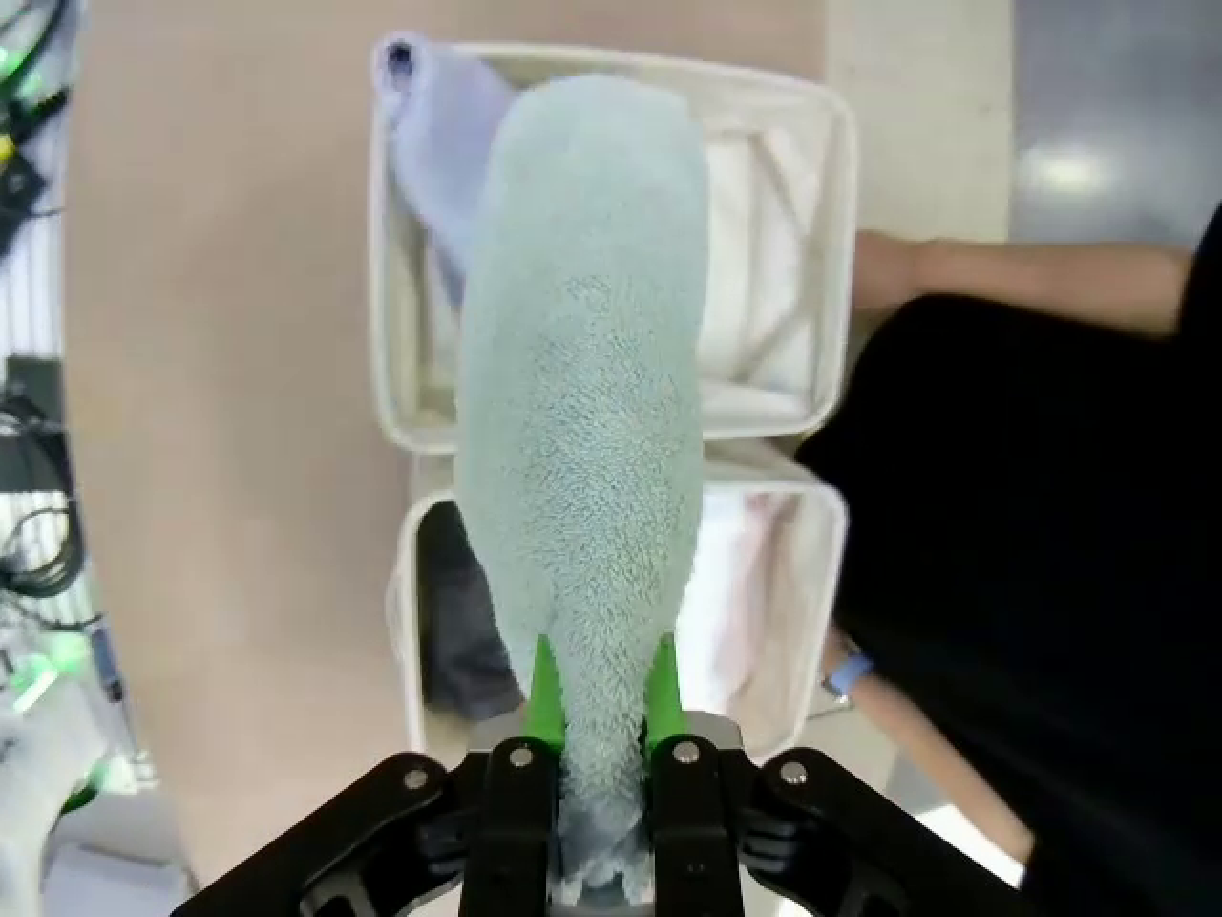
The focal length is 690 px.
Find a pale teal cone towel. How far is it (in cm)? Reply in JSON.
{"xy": [583, 421], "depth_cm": 15.1}
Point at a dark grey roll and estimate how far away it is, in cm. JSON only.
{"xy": [461, 621], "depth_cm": 46.1}
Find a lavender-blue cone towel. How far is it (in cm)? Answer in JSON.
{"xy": [438, 144], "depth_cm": 27.8}
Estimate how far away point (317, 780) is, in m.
0.57
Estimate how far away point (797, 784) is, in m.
0.09
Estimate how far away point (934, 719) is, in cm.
48.9
